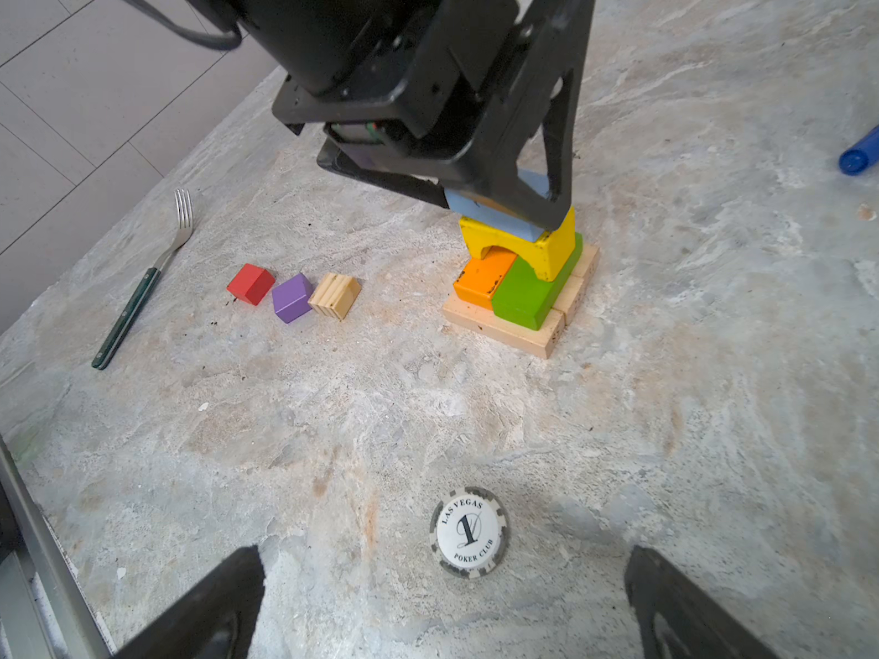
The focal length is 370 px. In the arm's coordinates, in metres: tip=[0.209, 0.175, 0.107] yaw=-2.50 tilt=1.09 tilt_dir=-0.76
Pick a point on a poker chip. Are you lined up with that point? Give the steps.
Poker chip: at (469, 531)
Where the gripper would land if lowered straight down: (503, 596)
Offset right in the image ≈ -0.014 m
Offset up in the image ≈ 0.027 m
Image right, in the arm's axes = (cos(yaw), sin(yaw)) = (cos(-2.50), sin(-2.50)) = (-0.801, -0.598)
Image up, in the arm's axes = (-sin(yaw), cos(yaw)) = (0.598, -0.801)
Move = offset right · image right + offset up · image up = -0.014 · (-0.801, -0.598) + 0.027 · (0.598, -0.801) = (0.027, -0.013) m
Goal = tip + move = (0.209, 0.175) + (0.027, -0.013) = (0.236, 0.162) m
Length of the move = √(0.027² + (-0.013)²) = 0.030 m
Lined up (within 0.02 m)? 0.030 ≥ 0.02, so no
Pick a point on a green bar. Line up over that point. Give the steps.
Green bar: at (533, 293)
Where the gripper would land if lowered straight down: (503, 596)
Offset right in the image ≈ 0.037 m
Offset up in the image ≈ 0.135 m
Image right, in the arm's axes = (cos(yaw), sin(yaw)) = (cos(-2.50), sin(-2.50)) = (-0.801, -0.598)
Image up, in the arm's axes = (-sin(yaw), cos(yaw)) = (0.598, -0.801)
Move = offset right · image right + offset up · image up = 0.037 · (-0.801, -0.598) + 0.135 · (0.598, -0.801) = (0.051, -0.130) m
Goal = tip + move = (0.209, 0.175) + (0.051, -0.130) = (0.260, 0.045) m
Length of the move = √(0.051² + (-0.130)²) = 0.140 m
Lined up already (within 0.02 m)? 0.140 ≥ 0.02, so no
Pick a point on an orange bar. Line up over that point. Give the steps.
Orange bar: at (484, 275)
Where the gripper would land if lowered straight down: (503, 596)
Offset right in the image ≈ 0.010 m (measured in the arm's xy plane; from this camera angle, the point appears left of the landing spot)
Offset up in the image ≈ 0.157 m
Image right, in the arm's axes = (cos(yaw), sin(yaw)) = (cos(-2.50), sin(-2.50)) = (-0.801, -0.598)
Image up, in the arm's axes = (-sin(yaw), cos(yaw)) = (0.598, -0.801)
Move = offset right · image right + offset up · image up = 0.010 · (-0.801, -0.598) + 0.157 · (0.598, -0.801) = (0.086, -0.132) m
Goal = tip + move = (0.209, 0.175) + (0.086, -0.132) = (0.295, 0.043) m
Length of the move = √(0.086² + (-0.132)²) = 0.158 m
Lined up already (within 0.02 m)? 0.158 ≥ 0.02, so no
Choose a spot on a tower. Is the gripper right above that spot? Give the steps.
Tower: at (504, 330)
Where the gripper would land if lowered straight down: (503, 596)
Offset right in the image ≈ 0.016 m
Offset up in the image ≈ 0.128 m
Image right, in the arm's axes = (cos(yaw), sin(yaw)) = (cos(-2.50), sin(-2.50)) = (-0.801, -0.598)
Image up, in the arm's axes = (-sin(yaw), cos(yaw)) = (0.598, -0.801)
Move = offset right · image right + offset up · image up = 0.016 · (-0.801, -0.598) + 0.128 · (0.598, -0.801) = (0.064, -0.112) m
Goal = tip + move = (0.209, 0.175) + (0.064, -0.112) = (0.273, 0.063) m
Length of the move = √(0.064² + (-0.112)²) = 0.129 m
Lined up (within 0.02 m)? 0.129 ≥ 0.02, so no
